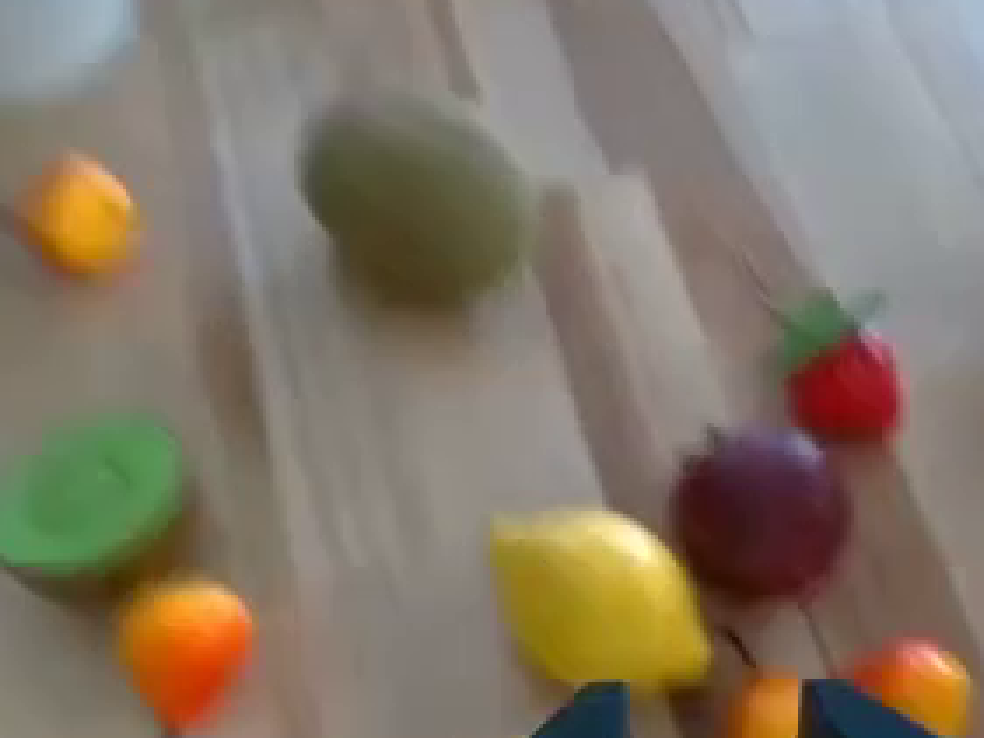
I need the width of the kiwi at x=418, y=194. 5.4 cm
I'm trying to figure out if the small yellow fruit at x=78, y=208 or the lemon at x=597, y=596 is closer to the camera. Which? the lemon
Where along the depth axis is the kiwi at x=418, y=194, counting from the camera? 31.5 cm
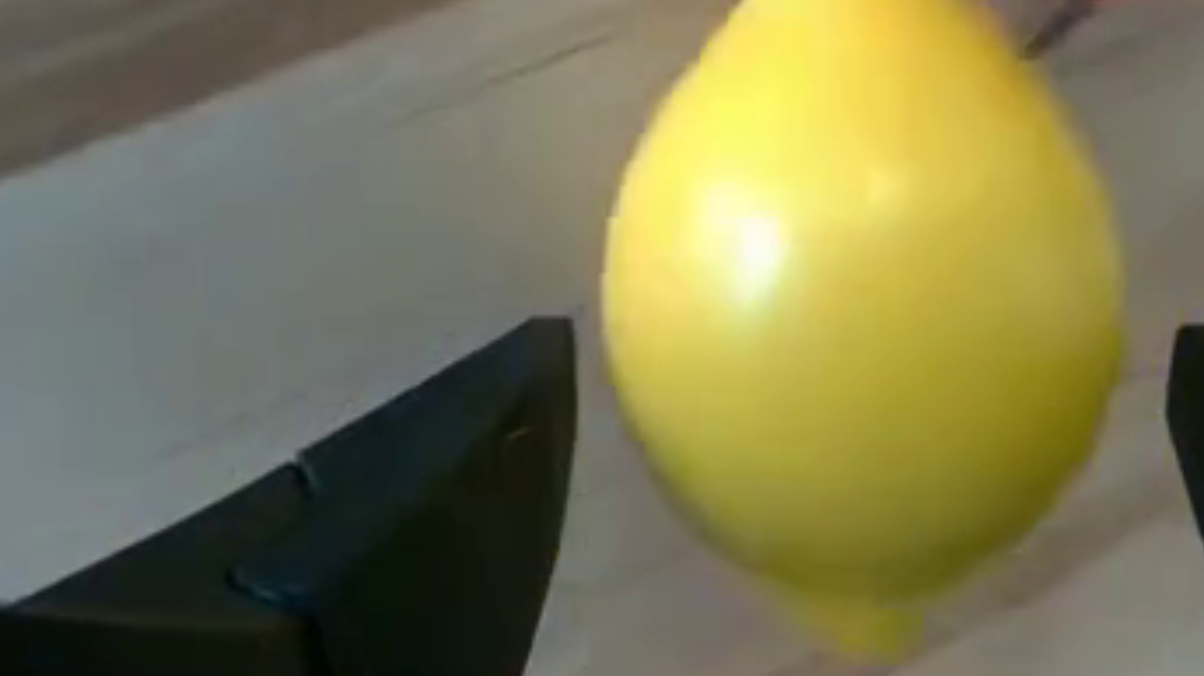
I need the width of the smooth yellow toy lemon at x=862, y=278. 4.3 cm
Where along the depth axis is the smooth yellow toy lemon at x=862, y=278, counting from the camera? 8.2 cm
